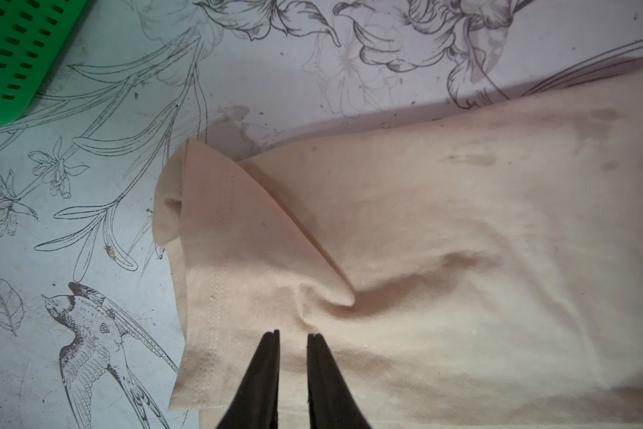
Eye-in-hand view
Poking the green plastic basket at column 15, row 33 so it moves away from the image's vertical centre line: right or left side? right
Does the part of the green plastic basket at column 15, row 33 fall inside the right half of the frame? no
